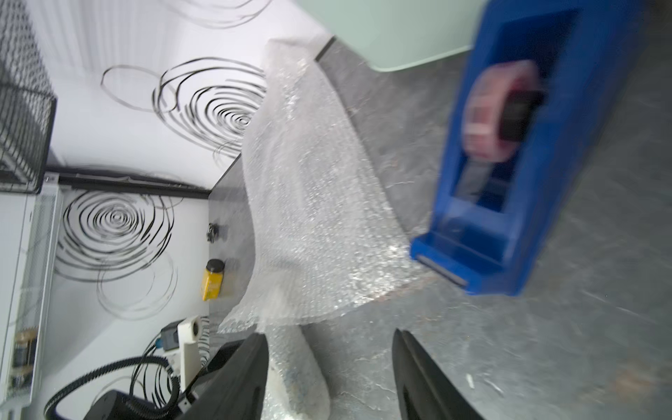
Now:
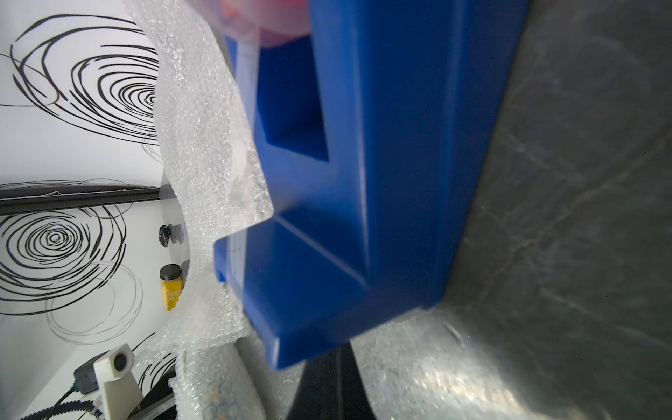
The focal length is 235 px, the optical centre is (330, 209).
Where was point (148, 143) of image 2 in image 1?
[219, 152]
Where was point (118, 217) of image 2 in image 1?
[169, 209]
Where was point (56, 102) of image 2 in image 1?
[170, 111]
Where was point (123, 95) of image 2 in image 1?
[221, 114]
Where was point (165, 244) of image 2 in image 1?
[212, 240]
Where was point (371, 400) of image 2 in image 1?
[451, 364]
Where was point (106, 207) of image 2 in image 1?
[162, 198]
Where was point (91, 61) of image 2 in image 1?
[213, 88]
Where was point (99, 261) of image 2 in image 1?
[147, 245]
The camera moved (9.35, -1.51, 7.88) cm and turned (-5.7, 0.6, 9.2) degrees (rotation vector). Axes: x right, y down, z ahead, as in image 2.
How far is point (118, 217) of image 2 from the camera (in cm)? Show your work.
In image 1: (169, 209)
Lens distortion: small
With the camera's turn undone = (169, 209) rotated by (5.7, -0.6, -9.2) degrees = (166, 212)
Shift in x = 166 - 118 = 48 px
Pixels from centre = 166 - 330 = -164 px
Depth = (focal length * move right - pixels from centre * move ahead) / shift = (235 * 9.35 - (-164) * 7.88) / 48 = (2197.25 - (-1292.32)) / 48 = 3489.57 / 48 = 72.7 cm
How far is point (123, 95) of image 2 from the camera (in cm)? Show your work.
In image 1: (221, 114)
Lens distortion: small, but non-square pixels can throw off triangulation
Depth by eye: about 42.3 cm
